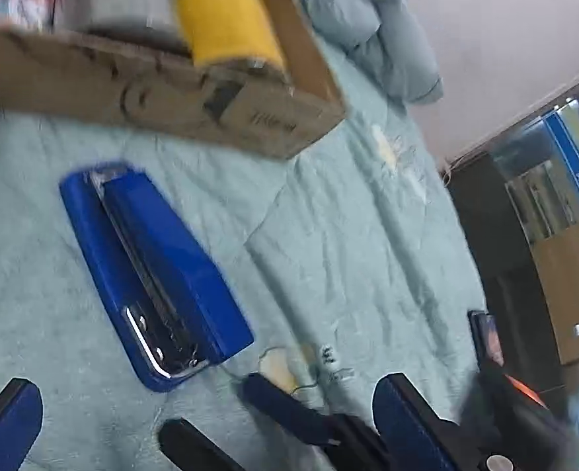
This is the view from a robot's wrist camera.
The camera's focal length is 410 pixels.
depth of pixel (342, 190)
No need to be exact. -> Around 40 cm.
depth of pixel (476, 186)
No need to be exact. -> Around 247 cm.
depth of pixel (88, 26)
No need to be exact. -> Around 18 cm.
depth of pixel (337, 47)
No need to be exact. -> Around 63 cm.
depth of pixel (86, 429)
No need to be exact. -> Around 16 cm.
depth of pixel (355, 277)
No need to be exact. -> Around 36 cm.
